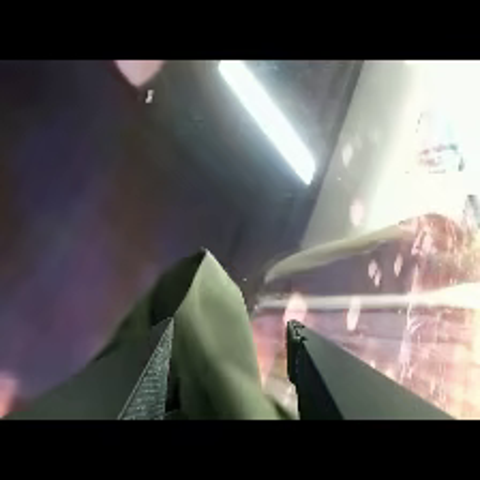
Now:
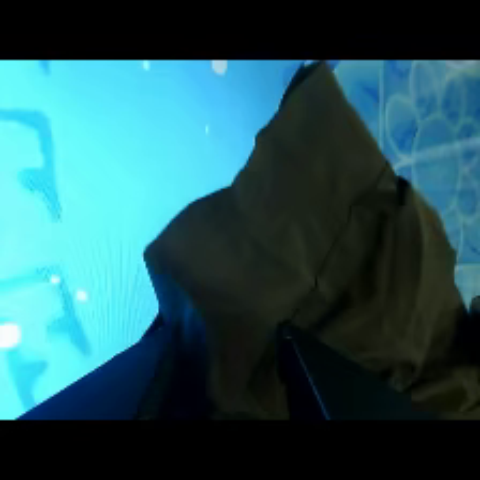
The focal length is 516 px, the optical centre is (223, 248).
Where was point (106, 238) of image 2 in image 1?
out of view
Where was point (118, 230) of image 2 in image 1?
out of view
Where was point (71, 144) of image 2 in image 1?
out of view
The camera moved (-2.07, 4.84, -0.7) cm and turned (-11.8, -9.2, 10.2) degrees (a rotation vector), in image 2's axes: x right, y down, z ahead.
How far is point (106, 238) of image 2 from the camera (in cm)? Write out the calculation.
Same point in image 1: out of view, so can't triangulate
Depth ≈ 21.3 cm
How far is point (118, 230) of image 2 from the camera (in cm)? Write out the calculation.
Same point in image 1: out of view, so can't triangulate
Depth ≈ 21.7 cm
